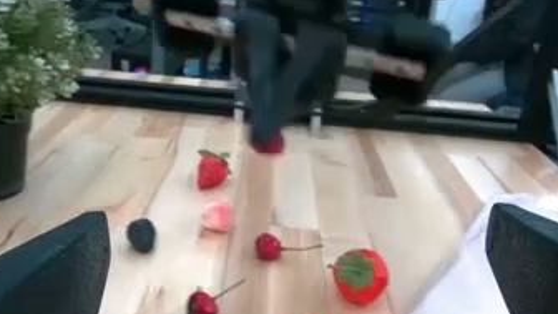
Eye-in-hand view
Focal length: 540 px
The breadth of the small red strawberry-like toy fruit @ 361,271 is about 4 centimeters.
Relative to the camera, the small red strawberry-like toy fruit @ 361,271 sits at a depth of 40 centimeters.
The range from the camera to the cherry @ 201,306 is 37 centimeters.
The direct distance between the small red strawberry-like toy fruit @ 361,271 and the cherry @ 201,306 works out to 12 centimeters.
